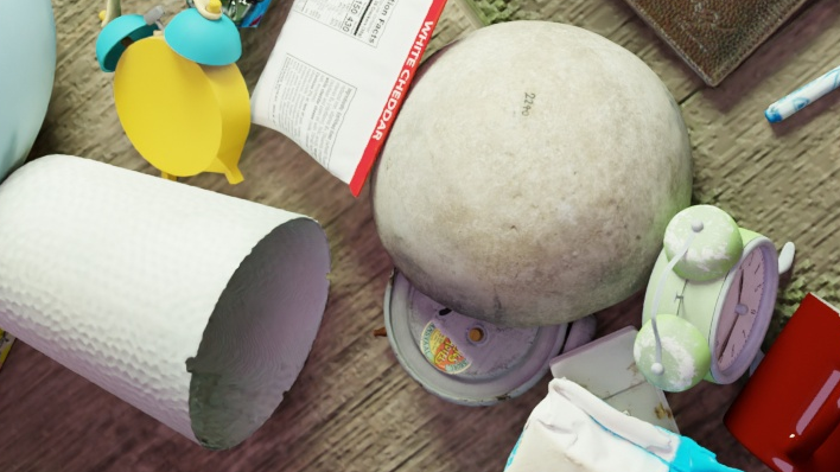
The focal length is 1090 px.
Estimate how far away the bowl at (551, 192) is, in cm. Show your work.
Edges: (372, 174), (692, 172)
Real span: about 16.7 cm
Span in the image = sqrt((692 - 372)^2 + (174 - 172)^2) = 320 px
Distance from the camera = focal length * real span / span in the image = 1090 * 16.7 / 320 = 56.9 cm
